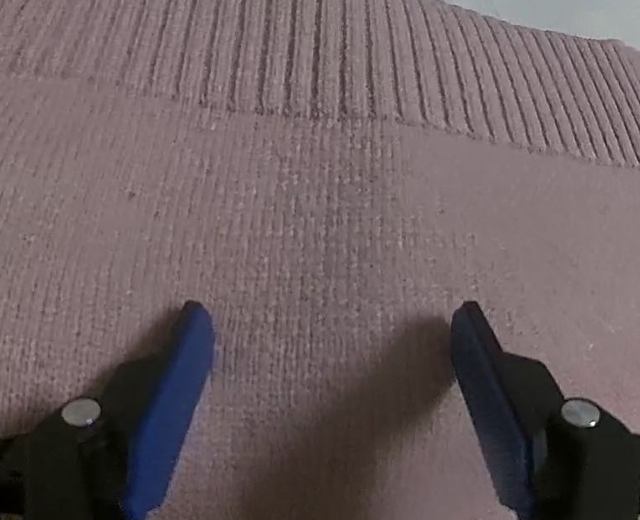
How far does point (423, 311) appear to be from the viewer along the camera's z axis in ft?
0.43

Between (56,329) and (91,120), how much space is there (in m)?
0.06

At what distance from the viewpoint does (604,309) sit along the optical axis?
0.15m

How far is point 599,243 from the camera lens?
0.16 metres

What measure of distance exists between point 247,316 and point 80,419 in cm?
5.2

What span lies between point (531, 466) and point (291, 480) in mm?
58

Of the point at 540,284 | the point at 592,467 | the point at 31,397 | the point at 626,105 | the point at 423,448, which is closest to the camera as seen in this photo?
the point at 592,467

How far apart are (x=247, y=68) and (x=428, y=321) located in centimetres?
8.9

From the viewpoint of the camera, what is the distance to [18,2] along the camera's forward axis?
0.422 feet

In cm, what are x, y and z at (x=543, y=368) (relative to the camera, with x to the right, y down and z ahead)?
(4.2, 2.2, 9.1)

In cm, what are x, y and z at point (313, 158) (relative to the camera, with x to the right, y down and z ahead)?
(-0.2, -2.8, 14.1)

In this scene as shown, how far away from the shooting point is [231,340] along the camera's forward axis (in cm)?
11.9

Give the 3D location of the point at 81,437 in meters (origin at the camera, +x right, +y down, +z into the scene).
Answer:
(-0.038, 0.029, 0.073)

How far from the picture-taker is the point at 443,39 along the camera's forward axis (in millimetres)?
171

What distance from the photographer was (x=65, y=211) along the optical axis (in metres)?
0.12

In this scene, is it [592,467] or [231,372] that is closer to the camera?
[592,467]

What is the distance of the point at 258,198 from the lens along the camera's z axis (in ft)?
0.44

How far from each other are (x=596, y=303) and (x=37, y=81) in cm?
18.2

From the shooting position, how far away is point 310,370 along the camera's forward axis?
121 mm

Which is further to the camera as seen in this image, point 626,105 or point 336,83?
point 626,105

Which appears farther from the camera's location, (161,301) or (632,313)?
(632,313)

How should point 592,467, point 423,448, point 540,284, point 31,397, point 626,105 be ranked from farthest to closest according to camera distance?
point 626,105 → point 540,284 → point 423,448 → point 31,397 → point 592,467

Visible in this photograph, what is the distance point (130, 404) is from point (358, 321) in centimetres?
6.2
